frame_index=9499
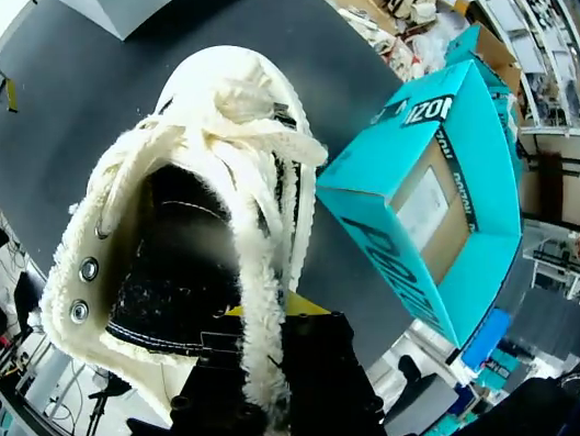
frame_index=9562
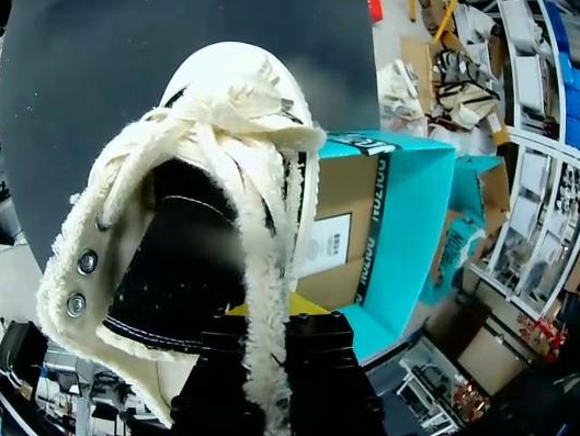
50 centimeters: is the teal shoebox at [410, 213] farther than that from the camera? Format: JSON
{"estimate": false}
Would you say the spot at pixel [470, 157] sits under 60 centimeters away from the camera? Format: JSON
{"estimate": false}
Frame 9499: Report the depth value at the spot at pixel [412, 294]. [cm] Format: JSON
{"estimate_cm": 31.3}
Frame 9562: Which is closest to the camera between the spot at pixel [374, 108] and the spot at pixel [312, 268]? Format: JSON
{"estimate": "spot at pixel [374, 108]"}
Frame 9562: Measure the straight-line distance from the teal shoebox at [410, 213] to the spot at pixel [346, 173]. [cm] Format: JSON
{"estimate_cm": 12.8}
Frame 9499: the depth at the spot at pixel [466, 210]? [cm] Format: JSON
{"estimate_cm": 42.5}
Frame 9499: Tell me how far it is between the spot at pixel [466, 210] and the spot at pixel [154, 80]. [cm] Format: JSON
{"estimate_cm": 64.6}
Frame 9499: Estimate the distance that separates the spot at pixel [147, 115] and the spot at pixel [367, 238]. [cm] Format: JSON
{"estimate_cm": 32.7}
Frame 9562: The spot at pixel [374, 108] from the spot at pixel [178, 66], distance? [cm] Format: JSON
{"estimate_cm": 32.0}
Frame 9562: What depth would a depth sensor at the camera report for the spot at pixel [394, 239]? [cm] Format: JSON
{"estimate_cm": 38.9}
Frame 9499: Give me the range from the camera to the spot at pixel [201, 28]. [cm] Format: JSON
{"estimate_cm": 23.1}
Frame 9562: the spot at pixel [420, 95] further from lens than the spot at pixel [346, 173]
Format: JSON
{"estimate": true}
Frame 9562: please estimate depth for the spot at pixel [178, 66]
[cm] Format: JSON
{"estimate_cm": 22.7}
